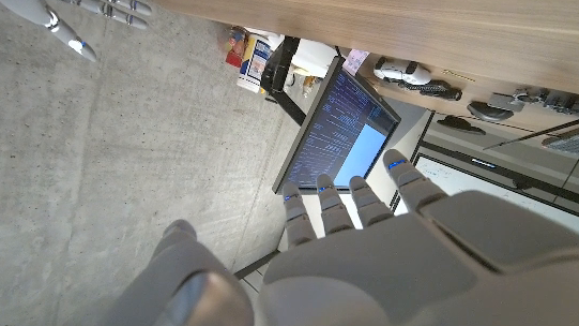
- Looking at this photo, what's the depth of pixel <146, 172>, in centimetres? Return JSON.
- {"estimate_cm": 104}
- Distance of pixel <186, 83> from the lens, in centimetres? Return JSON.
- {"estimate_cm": 106}
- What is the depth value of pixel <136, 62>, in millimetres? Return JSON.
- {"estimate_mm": 865}
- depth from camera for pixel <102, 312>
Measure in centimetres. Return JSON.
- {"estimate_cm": 109}
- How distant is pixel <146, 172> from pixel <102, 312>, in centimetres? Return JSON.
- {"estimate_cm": 68}
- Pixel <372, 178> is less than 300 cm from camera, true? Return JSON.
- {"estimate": true}
